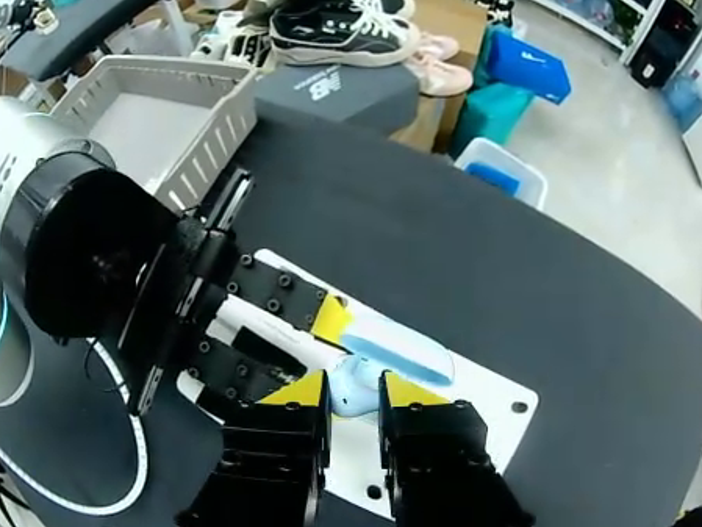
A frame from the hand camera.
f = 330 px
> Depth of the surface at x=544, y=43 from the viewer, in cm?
Approximately 163.5 cm
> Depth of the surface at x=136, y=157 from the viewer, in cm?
Approximately 36.4 cm
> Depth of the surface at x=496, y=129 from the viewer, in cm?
Approximately 103.6 cm
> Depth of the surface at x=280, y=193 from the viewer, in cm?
Approximately 33.5 cm
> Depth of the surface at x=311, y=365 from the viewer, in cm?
Approximately 26.8 cm
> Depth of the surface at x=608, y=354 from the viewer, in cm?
Approximately 26.7 cm
